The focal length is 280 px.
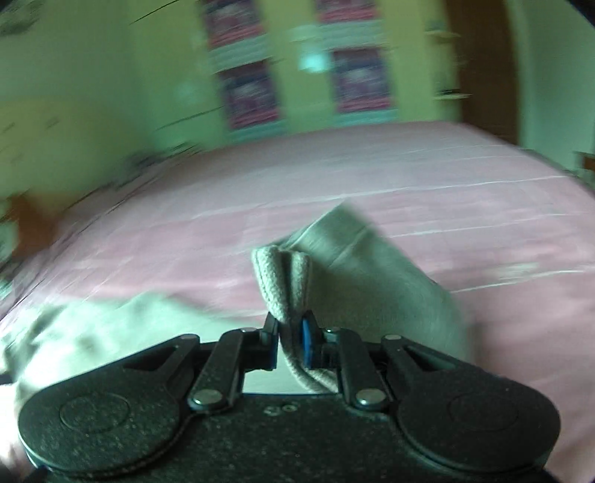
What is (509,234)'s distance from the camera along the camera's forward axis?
1.155 ft

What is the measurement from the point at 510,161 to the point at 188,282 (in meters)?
0.855

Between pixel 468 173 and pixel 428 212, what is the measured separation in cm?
24.2

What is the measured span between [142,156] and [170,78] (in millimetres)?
837

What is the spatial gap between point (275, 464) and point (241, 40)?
2.120 m

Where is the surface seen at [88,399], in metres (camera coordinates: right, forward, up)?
(-0.049, 0.047, -0.035)

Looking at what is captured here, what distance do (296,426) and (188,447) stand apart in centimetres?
2.3

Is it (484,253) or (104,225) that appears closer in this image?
(484,253)

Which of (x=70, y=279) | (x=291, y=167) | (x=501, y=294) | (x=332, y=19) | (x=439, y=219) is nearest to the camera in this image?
(x=501, y=294)

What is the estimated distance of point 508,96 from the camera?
1.749 m

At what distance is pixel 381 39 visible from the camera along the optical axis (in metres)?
1.400

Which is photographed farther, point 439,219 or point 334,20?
point 334,20

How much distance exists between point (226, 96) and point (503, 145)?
1.758 metres

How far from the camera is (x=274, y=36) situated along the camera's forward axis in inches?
57.47

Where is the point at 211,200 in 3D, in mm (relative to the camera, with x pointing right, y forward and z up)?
(-224, 718, 145)

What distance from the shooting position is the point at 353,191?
583 mm

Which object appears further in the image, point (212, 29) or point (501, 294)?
point (212, 29)

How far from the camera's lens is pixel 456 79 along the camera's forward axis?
179.3cm

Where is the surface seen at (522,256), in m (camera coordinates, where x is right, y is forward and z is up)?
(0.331, 0.306, -0.002)

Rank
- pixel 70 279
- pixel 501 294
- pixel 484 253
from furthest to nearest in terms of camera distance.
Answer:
pixel 70 279 → pixel 484 253 → pixel 501 294

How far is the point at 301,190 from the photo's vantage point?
63.8 cm

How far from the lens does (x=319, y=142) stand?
102.2cm

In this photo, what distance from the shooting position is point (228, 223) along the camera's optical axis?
1.908ft
